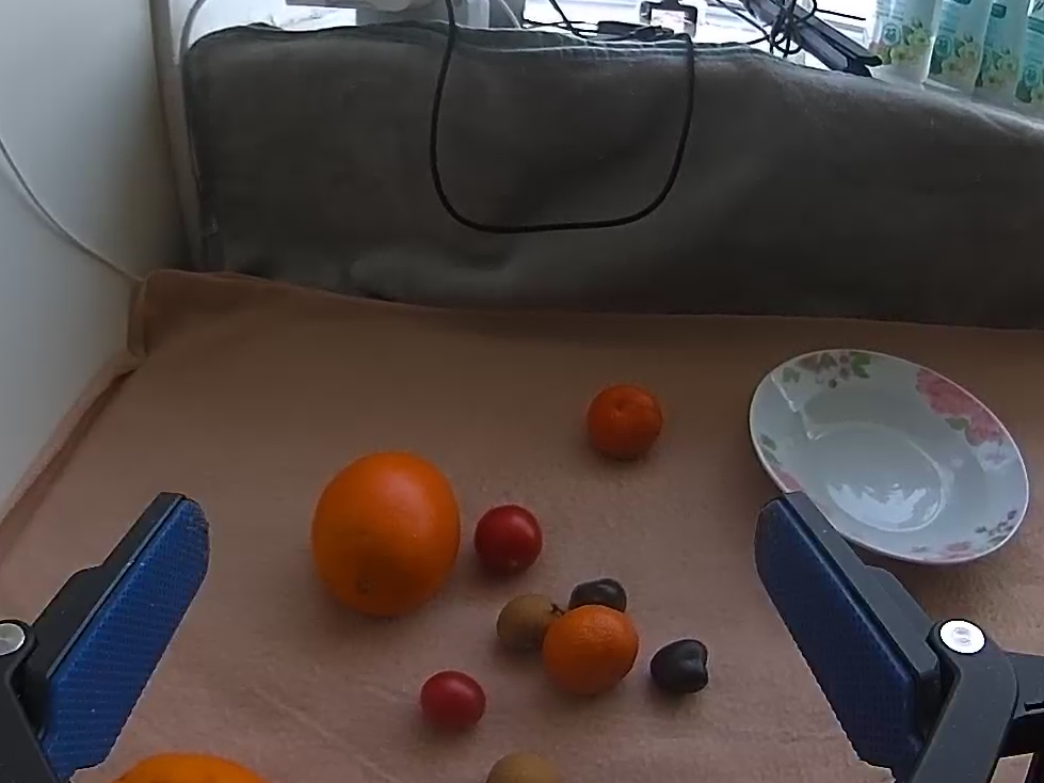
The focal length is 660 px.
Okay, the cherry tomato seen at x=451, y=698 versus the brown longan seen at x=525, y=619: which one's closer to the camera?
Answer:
the cherry tomato
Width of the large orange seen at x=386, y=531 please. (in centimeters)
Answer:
roughly 6.2 cm
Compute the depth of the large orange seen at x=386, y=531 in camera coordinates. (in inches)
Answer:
roughly 9.5 in
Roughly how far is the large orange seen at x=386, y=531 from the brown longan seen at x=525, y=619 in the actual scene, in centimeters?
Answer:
roughly 6.7 cm
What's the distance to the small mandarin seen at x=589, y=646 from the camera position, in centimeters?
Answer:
roughly 21.8 cm
